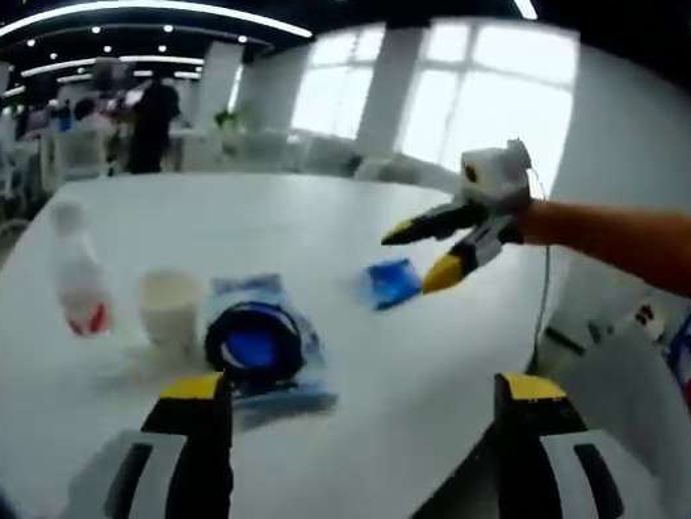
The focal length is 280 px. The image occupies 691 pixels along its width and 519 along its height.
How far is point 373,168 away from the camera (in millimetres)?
1614

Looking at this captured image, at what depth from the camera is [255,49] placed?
15.321ft

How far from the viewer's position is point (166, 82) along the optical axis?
5.444 ft

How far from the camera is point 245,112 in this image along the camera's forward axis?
5.54 m

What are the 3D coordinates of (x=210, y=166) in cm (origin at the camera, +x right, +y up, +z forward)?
(-149.1, 101.9, 269.1)

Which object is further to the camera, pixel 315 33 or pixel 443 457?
pixel 315 33

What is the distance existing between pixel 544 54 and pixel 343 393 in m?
2.96

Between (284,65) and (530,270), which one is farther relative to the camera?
(284,65)

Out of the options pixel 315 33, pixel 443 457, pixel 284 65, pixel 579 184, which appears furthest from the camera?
pixel 284 65

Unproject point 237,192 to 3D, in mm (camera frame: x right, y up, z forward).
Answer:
(-351, 215, 833)

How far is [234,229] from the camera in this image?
578 millimetres

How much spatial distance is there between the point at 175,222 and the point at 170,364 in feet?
1.33

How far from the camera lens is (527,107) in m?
1.81

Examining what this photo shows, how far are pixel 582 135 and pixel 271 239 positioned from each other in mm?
2490

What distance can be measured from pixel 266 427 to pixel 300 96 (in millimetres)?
4883

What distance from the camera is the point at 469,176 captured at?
0.28m

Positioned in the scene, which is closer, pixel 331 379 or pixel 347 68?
pixel 331 379

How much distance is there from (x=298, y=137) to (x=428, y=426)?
296.6 centimetres

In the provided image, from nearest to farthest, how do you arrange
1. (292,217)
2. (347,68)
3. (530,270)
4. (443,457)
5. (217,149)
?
1. (443,457)
2. (292,217)
3. (530,270)
4. (217,149)
5. (347,68)

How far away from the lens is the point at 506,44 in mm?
1743

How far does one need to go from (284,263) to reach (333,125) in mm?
3676

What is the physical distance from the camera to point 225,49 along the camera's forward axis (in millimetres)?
3978

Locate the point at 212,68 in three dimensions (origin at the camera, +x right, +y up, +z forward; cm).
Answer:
(-267.7, 371.2, 405.6)
